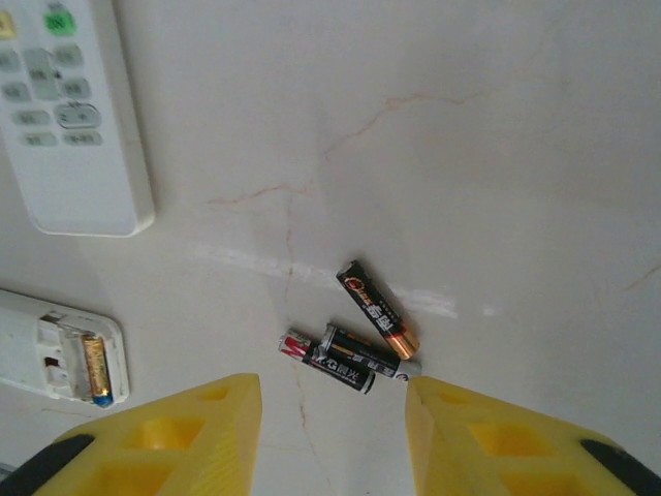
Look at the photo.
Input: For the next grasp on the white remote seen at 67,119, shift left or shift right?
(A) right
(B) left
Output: B
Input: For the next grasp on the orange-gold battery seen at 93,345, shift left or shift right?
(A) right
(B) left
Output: B
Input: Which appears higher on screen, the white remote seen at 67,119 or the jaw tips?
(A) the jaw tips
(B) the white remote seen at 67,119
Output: B
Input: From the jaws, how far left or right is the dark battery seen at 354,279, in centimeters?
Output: 0.8 cm to the right
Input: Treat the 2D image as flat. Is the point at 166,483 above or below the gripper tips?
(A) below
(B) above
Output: A
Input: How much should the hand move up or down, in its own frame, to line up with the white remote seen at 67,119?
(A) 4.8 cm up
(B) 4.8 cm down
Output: A
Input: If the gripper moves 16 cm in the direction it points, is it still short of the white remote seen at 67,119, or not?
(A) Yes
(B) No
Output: B
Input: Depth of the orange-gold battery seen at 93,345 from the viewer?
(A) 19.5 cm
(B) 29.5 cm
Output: A
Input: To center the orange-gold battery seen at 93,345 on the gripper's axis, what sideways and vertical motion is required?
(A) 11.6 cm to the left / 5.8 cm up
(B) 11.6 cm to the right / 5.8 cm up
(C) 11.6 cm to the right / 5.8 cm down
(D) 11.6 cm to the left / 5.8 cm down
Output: D
